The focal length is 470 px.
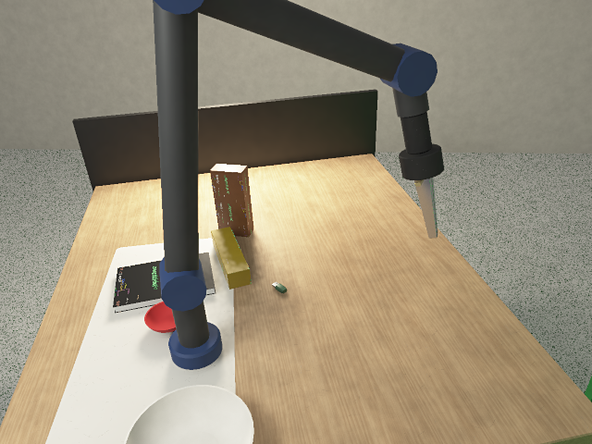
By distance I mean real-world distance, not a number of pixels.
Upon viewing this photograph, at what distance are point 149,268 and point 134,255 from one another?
97 mm

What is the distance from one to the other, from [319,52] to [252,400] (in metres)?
0.535

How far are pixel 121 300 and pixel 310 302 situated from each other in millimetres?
378

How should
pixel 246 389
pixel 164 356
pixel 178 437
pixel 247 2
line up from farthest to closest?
pixel 164 356 > pixel 246 389 > pixel 178 437 > pixel 247 2

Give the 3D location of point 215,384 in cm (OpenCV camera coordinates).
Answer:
(-13.2, 26.6, 77.1)

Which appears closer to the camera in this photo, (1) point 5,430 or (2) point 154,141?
(1) point 5,430

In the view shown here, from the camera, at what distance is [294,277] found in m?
1.010

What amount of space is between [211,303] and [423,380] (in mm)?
428

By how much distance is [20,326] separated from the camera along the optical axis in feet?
6.639

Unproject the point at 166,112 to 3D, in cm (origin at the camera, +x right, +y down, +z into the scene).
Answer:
(-16.5, -14.0, 60.1)

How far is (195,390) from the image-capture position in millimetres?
714

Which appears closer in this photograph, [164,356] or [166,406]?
[166,406]

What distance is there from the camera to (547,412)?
0.702m

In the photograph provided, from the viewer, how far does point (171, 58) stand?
56.9cm

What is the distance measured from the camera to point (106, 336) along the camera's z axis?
87.9cm

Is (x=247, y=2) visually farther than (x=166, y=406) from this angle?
No

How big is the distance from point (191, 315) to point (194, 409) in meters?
0.141

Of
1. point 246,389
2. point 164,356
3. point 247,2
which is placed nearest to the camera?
point 247,2

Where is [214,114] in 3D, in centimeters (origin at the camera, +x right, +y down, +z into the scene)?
(-24.5, -32.2, 140.8)

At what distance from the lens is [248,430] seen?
656mm

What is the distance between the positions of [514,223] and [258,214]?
1834 millimetres

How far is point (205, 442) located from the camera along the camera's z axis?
2.220 feet

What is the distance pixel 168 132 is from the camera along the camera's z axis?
61.3 centimetres
